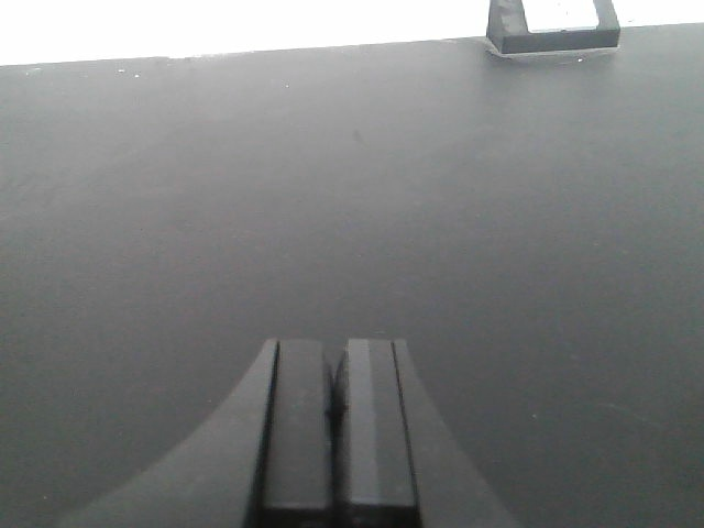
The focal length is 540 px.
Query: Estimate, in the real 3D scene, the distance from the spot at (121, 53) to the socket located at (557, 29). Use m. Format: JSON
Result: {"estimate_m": 0.767}
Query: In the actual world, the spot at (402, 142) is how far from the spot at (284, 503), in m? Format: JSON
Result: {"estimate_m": 0.470}
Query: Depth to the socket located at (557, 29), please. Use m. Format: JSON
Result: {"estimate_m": 0.839}
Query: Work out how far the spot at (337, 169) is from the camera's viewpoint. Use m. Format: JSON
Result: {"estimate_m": 0.482}
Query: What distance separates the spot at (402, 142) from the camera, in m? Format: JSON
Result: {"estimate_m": 0.521}
